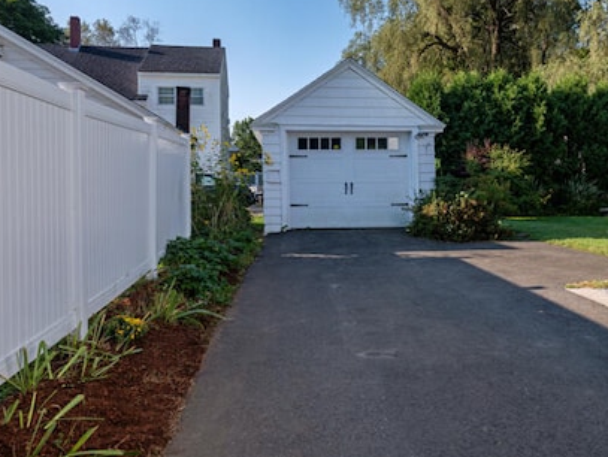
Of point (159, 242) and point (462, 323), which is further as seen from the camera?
point (159, 242)

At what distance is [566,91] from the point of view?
46.1 feet

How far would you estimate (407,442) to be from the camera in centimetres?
256

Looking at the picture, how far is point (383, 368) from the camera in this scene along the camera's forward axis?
3572mm

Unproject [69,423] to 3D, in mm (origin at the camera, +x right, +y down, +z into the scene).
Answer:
(-1130, 935, 2587)

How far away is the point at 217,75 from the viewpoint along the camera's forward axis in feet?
76.4

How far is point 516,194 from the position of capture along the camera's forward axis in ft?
44.6

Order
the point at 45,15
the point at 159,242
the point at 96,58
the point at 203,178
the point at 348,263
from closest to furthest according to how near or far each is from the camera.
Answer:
the point at 159,242 → the point at 348,263 → the point at 203,178 → the point at 96,58 → the point at 45,15

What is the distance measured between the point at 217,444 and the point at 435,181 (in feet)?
33.8

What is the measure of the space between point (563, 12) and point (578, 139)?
7.45 metres

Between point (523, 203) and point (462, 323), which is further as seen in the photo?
point (523, 203)

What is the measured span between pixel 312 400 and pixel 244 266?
441 cm

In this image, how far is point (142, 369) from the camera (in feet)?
11.2

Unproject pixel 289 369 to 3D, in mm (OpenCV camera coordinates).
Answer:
(-97, 966, 3591)

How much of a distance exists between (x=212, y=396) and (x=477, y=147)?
12049mm

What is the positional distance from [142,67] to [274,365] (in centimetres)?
2263

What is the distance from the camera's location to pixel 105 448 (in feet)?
7.96

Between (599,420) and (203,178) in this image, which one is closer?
(599,420)

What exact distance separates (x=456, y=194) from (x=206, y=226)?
5.33 metres

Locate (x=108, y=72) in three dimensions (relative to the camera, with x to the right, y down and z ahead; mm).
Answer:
(-9212, -7408, 23936)

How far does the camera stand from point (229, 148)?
1239 cm

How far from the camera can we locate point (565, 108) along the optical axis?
45.8 feet

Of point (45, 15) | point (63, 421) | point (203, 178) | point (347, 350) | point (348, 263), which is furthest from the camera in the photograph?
point (45, 15)
